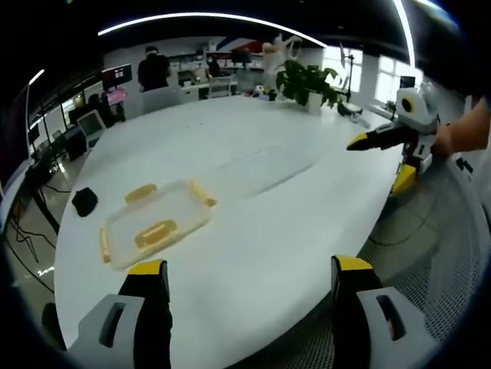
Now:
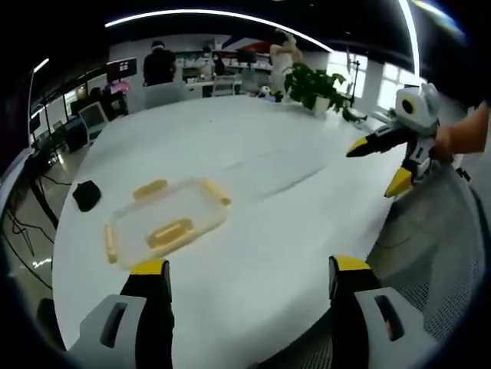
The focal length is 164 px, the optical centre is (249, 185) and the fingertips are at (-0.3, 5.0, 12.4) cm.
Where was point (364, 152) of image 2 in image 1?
[363, 147]
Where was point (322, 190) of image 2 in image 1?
[313, 186]
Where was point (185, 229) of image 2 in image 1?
[169, 229]
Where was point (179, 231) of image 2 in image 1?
[164, 232]
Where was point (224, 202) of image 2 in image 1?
[209, 203]
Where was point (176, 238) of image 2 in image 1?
[161, 238]
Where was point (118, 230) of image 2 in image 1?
[112, 233]
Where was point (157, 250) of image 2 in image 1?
[145, 249]
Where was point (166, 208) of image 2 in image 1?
[155, 211]
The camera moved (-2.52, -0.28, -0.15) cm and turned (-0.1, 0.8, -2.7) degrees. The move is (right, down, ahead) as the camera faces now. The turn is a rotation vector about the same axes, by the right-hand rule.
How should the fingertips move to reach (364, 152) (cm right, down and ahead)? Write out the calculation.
Match in image 1: (363, 147)
Lens distortion: too large to triangulate
Depth ~ 22.3 cm
Right of the camera ~ 19.4 cm
Down from the camera ~ -5.6 cm
From the fingertips = (right, down, depth) - fingertips = (19.4, -5.6, 22.3) - (-0.3, 5.0, 12.4) = (19.7, -10.6, 9.9) cm
Between the fingers? no
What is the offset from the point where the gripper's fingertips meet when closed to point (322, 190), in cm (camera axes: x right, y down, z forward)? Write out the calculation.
Match in image 1: (313, 186)
Lens distortion: too large to triangulate
Depth ~ 28.5 cm
Right of the camera ~ 13.7 cm
Down from the camera ~ 0.9 cm
From the fingertips = (right, down, depth) - fingertips = (13.7, 0.9, 28.5) - (-0.3, 5.0, 12.4) = (14.0, -4.1, 16.1) cm
Between the fingers? no
